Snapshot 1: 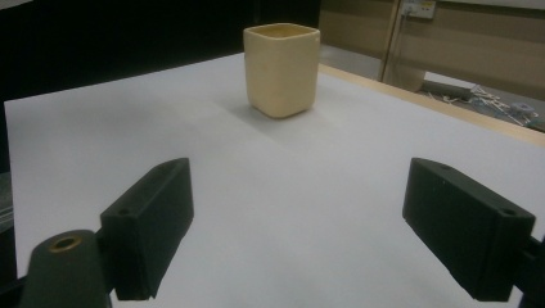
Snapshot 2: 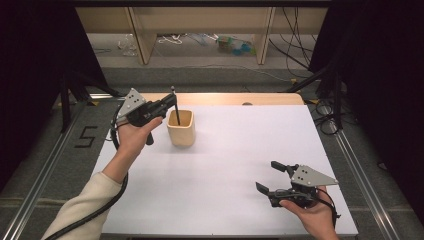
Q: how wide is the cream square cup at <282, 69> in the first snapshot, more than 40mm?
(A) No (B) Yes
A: B
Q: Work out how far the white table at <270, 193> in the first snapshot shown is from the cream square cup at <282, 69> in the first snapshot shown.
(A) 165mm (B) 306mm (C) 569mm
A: A
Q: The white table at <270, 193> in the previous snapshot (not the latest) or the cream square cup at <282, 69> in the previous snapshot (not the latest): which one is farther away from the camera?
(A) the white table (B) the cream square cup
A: B
